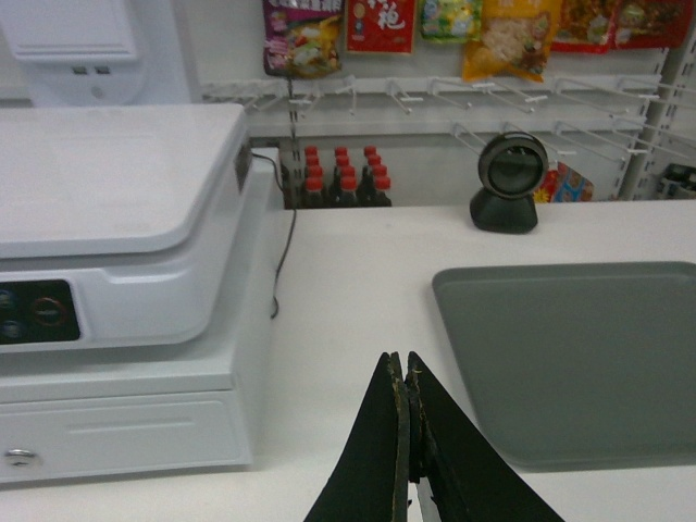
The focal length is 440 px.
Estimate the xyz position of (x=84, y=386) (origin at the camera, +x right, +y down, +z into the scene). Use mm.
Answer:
(-162, 69, 256)

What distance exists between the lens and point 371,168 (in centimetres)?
95.1

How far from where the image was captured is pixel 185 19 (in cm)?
52.6

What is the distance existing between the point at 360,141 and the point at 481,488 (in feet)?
3.530

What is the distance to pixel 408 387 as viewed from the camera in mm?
89

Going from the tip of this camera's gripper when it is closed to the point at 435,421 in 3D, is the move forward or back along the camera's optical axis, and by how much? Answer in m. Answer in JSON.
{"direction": "back", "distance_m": 0.023}

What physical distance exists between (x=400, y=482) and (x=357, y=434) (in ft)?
0.034

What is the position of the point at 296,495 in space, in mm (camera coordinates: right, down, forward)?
(-45, 158, 306)

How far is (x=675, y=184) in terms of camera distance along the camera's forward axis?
3.714 ft

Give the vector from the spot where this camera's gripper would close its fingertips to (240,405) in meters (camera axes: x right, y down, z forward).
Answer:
(-0.085, 0.064, 0.180)

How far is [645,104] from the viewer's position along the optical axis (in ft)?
3.582

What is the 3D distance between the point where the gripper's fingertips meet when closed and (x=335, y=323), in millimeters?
369

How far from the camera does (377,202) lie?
870 millimetres

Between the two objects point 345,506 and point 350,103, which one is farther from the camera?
point 350,103

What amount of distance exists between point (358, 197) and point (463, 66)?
16.26 inches

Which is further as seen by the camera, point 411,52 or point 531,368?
point 411,52

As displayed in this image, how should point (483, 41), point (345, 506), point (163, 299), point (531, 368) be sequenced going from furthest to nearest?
point (483, 41)
point (531, 368)
point (163, 299)
point (345, 506)

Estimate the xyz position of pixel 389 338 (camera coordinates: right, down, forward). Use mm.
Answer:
(30, 70, 446)

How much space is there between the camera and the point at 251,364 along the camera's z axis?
32.8 centimetres

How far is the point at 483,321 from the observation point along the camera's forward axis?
46.4 cm

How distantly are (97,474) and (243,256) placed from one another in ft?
0.613

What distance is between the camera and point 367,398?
0.082 m

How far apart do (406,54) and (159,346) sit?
2.986 feet

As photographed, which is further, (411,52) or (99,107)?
(411,52)

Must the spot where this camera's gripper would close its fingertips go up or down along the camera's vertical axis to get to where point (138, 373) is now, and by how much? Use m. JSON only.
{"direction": "down", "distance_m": 0.039}

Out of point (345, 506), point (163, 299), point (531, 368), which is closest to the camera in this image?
point (345, 506)

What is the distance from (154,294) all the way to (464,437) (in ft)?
0.691
